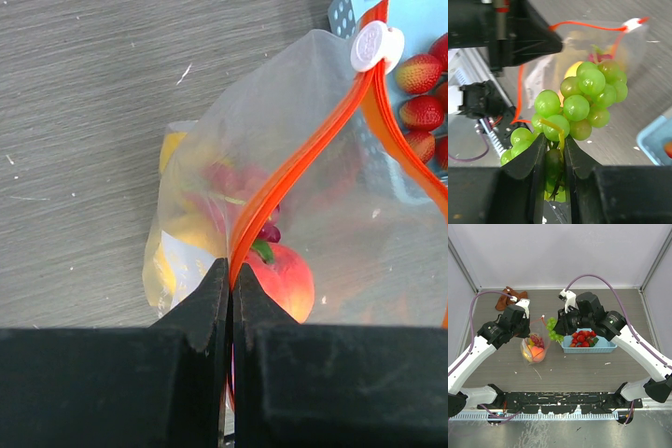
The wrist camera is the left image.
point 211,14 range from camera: 36 cm
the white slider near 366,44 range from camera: 12 cm
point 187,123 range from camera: 36 cm
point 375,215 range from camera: 38 cm
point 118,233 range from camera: 36 cm
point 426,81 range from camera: 33 cm
